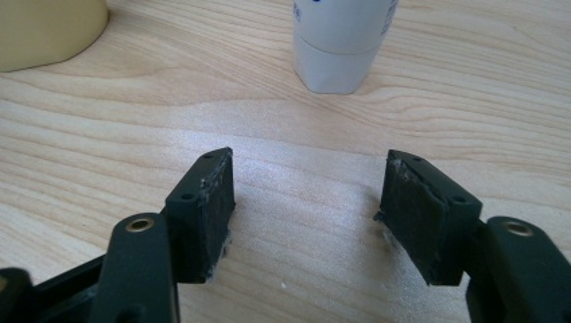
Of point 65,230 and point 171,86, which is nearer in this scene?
point 65,230

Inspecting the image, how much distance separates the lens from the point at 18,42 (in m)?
0.13

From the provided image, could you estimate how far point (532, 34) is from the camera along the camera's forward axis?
15.7 centimetres

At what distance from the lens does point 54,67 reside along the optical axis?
0.14m

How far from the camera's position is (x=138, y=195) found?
0.363ft

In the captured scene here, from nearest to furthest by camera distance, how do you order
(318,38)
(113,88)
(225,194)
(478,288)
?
(478,288), (225,194), (318,38), (113,88)

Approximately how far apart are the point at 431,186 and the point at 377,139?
54 millimetres

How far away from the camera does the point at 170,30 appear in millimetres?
155

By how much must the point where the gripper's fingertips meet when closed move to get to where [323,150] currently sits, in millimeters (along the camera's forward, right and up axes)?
(8, 7, 11)

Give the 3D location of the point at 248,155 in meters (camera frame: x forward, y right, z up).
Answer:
(0.119, -0.015, 0.002)

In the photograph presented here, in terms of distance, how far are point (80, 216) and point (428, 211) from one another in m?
0.12

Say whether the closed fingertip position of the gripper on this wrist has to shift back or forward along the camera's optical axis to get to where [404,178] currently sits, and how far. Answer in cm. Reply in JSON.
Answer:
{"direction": "back", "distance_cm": 3.0}

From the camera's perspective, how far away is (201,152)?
0.392 feet

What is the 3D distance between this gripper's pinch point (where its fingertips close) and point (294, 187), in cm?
0.6

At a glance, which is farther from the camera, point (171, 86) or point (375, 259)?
point (171, 86)

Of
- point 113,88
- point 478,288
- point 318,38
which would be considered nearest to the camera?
point 478,288

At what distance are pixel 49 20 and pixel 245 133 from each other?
0.10 metres

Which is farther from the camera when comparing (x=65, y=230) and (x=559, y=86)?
(x=559, y=86)

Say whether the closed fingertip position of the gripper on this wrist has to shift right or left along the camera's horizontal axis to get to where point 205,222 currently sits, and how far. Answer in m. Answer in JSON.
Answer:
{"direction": "left", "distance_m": 0.027}

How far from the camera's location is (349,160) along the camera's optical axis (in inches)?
4.65

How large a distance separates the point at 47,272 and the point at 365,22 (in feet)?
0.45

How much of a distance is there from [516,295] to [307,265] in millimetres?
61

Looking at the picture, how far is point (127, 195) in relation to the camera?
0.11 m

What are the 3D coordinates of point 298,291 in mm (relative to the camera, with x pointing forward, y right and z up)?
(96, 4, -43)

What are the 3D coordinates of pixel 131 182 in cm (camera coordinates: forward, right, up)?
(11.3, -6.0, -0.8)

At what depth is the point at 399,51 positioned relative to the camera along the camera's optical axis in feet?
0.49
